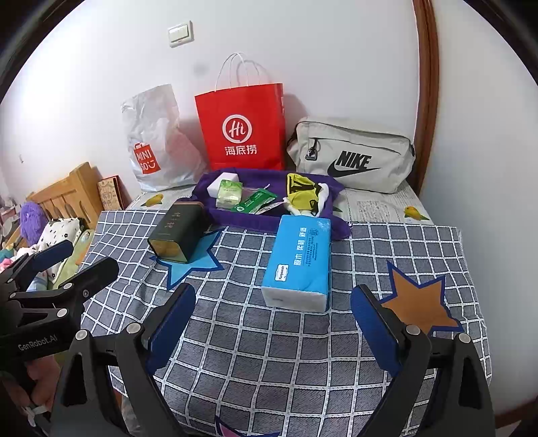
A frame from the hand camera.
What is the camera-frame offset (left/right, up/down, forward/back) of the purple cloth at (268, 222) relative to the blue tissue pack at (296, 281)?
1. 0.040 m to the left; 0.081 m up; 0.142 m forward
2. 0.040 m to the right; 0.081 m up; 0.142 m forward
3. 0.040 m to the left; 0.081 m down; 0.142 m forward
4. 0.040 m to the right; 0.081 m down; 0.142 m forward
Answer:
1
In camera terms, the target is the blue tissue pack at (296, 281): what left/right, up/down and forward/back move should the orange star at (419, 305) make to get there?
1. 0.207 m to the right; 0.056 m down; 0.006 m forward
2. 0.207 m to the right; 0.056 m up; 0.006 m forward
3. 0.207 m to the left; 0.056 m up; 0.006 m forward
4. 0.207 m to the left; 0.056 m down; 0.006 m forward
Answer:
3
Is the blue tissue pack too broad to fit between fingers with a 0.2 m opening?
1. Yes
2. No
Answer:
2
